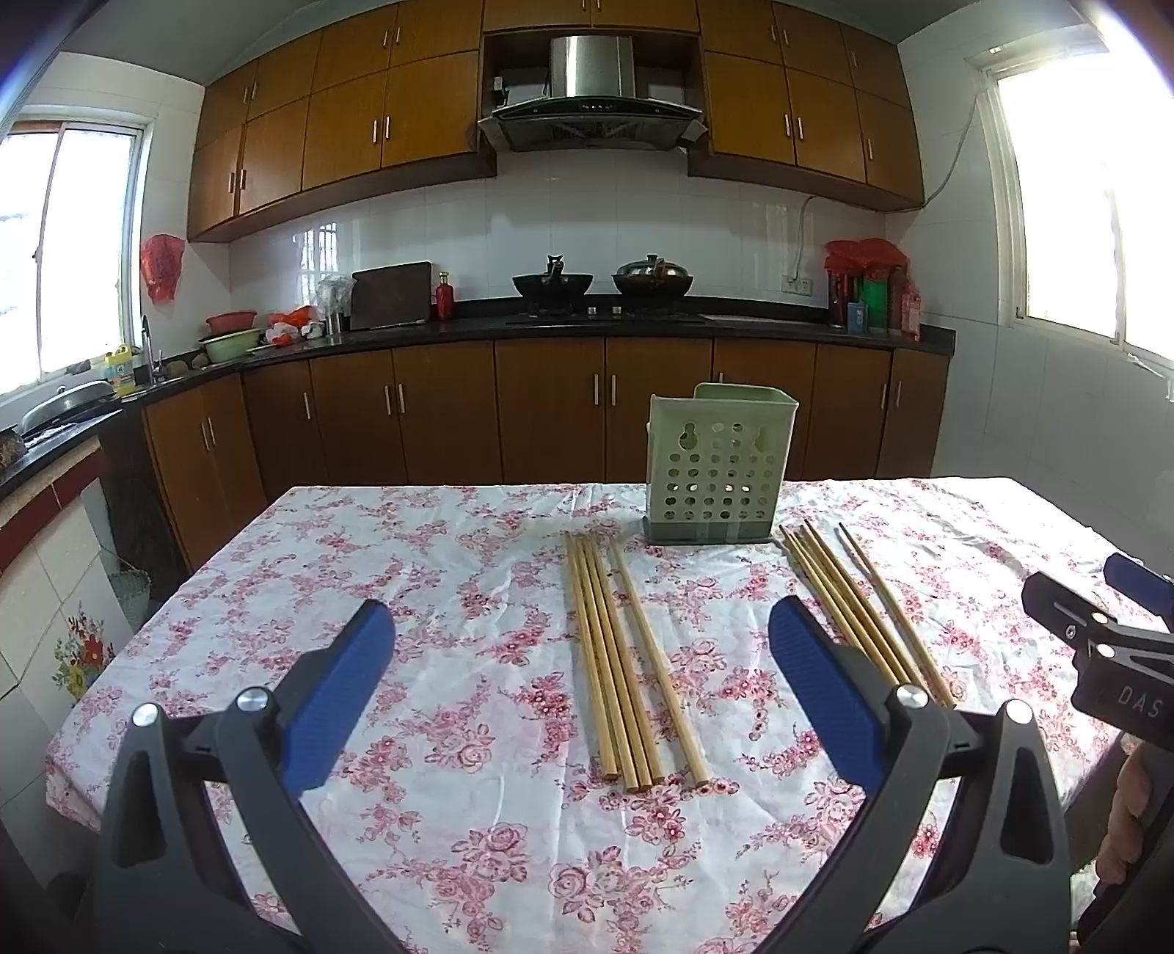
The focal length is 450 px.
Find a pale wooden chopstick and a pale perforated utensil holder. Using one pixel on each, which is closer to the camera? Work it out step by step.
Pale wooden chopstick: pixel (613, 617), depth ≈ 32.2 cm
Pale perforated utensil holder: pixel (719, 445), depth ≈ 38.4 cm
Compare the depths: 32.2 < 38.4
Answer: pale wooden chopstick
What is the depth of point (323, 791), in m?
0.171
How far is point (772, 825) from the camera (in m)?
0.161
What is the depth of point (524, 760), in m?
0.210
